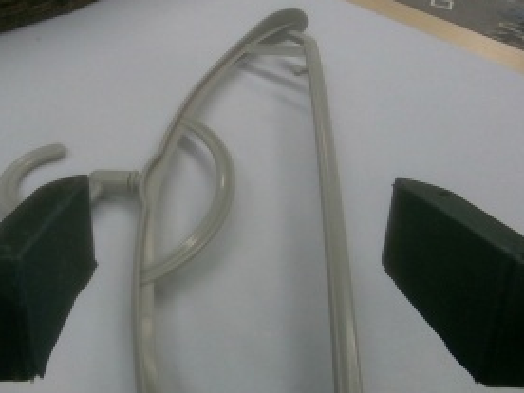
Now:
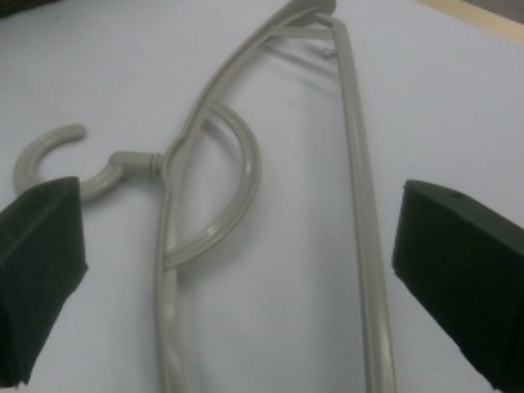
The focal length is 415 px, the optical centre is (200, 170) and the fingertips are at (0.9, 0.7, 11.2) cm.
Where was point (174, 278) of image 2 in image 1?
[152, 292]
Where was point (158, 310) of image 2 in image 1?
[136, 324]
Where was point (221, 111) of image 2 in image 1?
[196, 127]
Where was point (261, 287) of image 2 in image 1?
[236, 298]
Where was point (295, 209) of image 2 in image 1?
[268, 221]
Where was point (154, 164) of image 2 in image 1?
[132, 182]
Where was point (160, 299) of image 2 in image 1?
[138, 313]
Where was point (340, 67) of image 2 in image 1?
[311, 83]
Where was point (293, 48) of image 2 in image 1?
[267, 64]
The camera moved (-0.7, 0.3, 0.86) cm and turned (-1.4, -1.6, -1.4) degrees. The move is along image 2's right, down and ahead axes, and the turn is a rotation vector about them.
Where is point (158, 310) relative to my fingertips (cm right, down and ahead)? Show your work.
Match in image 1: (136, 324)
Lens distortion: small
Corrected for the turn = (136, 324) rotated by (1.4, 1.6, 1.4) degrees = (145, 311)
Parallax in x = 145 - 158 = -13 px
Pixels from centre = 145 - 200 = -55 px
Depth = (focal length × move right - pixels from centre × move ahead) / parallax = (415 × (-0.7) - (-55) × 0.86) / (-13) = (-290.5 - (-47.3)) / (-13) = -243.2 / (-13) = 18.7 cm
Right of the camera = (x - centre x) × depth / focal length = (158 - 200) × 18.7 / 415 = -1.9 cm
Down from the camera = (y - centre y) × depth / focal length = (310 - 170) × 18.7 / 415 = 6.3 cm
Offset = (right, down, depth) - fingertips = (-1.9, 6.3, 18.7) - (0.9, 0.7, 11.2) = (-2.8, 5.6, 7.5) cm
Would closing now pinch that exact spot? no
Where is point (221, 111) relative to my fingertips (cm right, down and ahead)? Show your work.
Match in image 1: (196, 127)
Lens distortion: small
Corrected for the turn = (196, 127) rotated by (1.4, 1.6, 1.4) degrees = (209, 117)
Parallax in x = 209 - 221 = -12 px
Pixels from centre = 209 - 200 = 9 px
Depth = (focal length × move right - pixels from centre × move ahead) / parallax = (415 × (-0.7) - 9 × 0.86) / (-12) = (-290.5 - 7.74) / (-12) = -298.24 / (-12) = 24.9 cm
Right of the camera = (x - centre x) × depth / focal length = (221 - 200) × 24.9 / 415 = 1.3 cm
Down from the camera = (y - centre y) × depth / focal length = (111 - 170) × 24.9 / 415 = -3.5 cm
Offset = (right, down, depth) - fingertips = (1.3, -3.5, 24.9) - (0.9, 0.7, 11.2) = (0.4, -4.2, 13.7) cm
Would closing now pinch that exact spot? no
